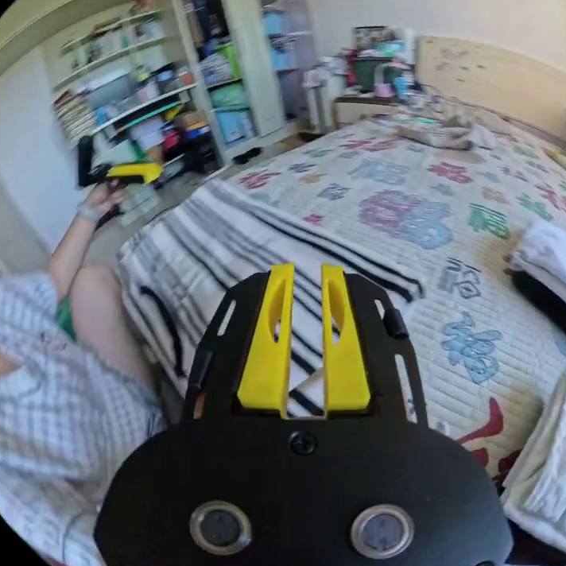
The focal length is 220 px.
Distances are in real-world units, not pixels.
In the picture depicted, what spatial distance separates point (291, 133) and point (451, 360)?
125.69 inches

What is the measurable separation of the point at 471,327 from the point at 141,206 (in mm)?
2606

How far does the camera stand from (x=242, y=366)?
0.234ft

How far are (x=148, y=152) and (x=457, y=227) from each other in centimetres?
281.3

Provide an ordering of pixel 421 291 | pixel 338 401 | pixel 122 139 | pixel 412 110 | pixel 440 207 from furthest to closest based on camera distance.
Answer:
pixel 122 139 > pixel 412 110 > pixel 440 207 > pixel 421 291 > pixel 338 401

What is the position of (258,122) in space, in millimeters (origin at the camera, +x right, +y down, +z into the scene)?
(-338, -1938, 2295)

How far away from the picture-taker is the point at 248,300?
0.312 ft

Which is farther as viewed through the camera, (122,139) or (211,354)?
(122,139)

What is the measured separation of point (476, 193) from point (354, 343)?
27.22 inches

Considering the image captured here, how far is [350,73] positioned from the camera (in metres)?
1.526

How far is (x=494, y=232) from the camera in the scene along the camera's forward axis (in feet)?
1.152

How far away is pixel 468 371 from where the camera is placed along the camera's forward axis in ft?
0.750

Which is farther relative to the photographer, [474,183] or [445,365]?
[474,183]

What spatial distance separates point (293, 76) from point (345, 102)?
132.6 centimetres

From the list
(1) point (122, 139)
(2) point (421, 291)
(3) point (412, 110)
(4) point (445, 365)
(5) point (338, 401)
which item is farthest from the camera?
(1) point (122, 139)

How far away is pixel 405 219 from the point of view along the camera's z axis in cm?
43.8

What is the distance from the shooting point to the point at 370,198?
0.514 metres

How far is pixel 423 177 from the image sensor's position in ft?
1.772

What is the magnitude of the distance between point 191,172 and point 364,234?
2.709 metres

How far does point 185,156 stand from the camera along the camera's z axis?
2.320 m

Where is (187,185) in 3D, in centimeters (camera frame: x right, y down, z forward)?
(-108.3, -105.6, 221.8)

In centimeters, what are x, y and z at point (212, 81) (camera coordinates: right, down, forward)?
(-82.5, -213.6, 174.3)

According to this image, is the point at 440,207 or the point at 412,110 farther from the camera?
the point at 412,110
